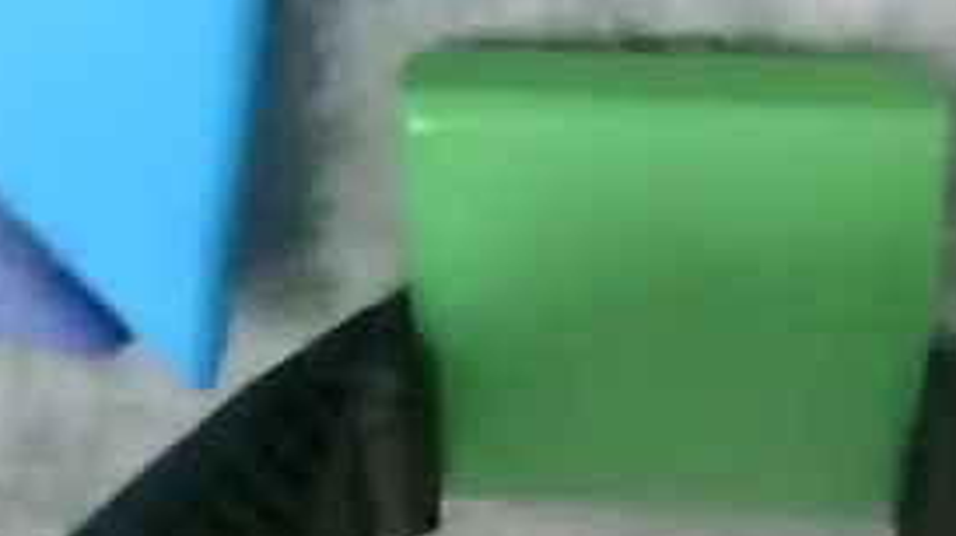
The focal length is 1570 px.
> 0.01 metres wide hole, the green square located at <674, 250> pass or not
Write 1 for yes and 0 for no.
0
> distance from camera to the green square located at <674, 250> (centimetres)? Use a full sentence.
The green square located at <674, 250> sits 10 centimetres from the camera.
